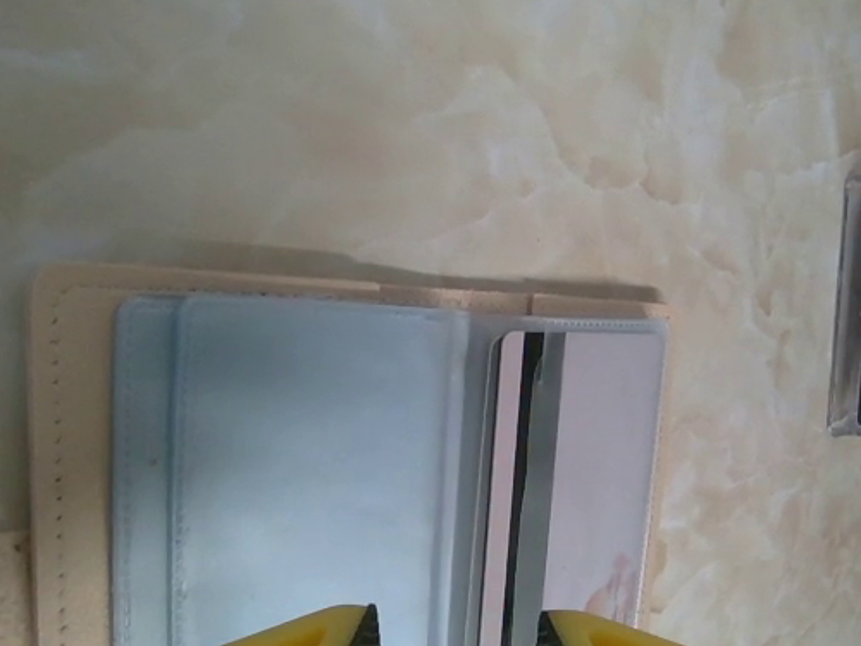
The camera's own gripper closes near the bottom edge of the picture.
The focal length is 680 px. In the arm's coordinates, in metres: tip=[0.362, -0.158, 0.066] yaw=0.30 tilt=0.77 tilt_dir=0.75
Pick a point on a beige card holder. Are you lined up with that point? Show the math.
Beige card holder: pixel (76, 297)
Going straight down, the gripper lands at: (292, 543)
Error right in the image ≈ -0.034 m
Error up in the image ≈ 0.047 m
Image right, in the arm's axes = (cos(yaw), sin(yaw)) = (cos(0.30), sin(0.30)) = (0.955, 0.296)
Image up, in the arm's axes = (-sin(yaw), cos(yaw)) = (-0.296, 0.955)
Move = error right * image right + error up * image up = -0.034 * (0.955, 0.296) + 0.047 * (-0.296, 0.955) = (-0.046, 0.035) m
New position = tip + move = (0.362, -0.158) + (-0.046, 0.035) = (0.316, -0.123) m
Length of the move = sqrt((-0.046)^2 + 0.035^2) = 0.058 m
Lined up (within 0.02 m)? 0.058 >= 0.02, so no
